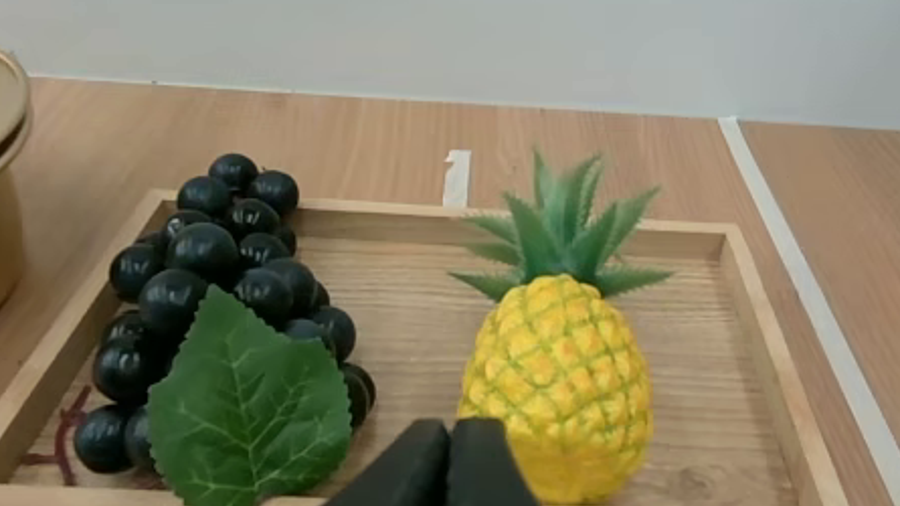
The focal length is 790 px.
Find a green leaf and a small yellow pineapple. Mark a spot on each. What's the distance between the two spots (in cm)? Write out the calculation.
Green leaf: pixel (251, 407), depth ~ 21.7 cm
Small yellow pineapple: pixel (557, 379), depth ~ 21.3 cm
Difference across the image ~ 8.5 cm
Depth difference = 21.7 - 21.3 = 0.4 cm
Distance = sqrt(difference across the image**2 + depth difference**2) = sqrt(8.5**2 + 0.4**2) = 8.5 cm
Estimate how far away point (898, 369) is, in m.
0.323
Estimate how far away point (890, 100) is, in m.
0.494
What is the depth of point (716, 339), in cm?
31.6
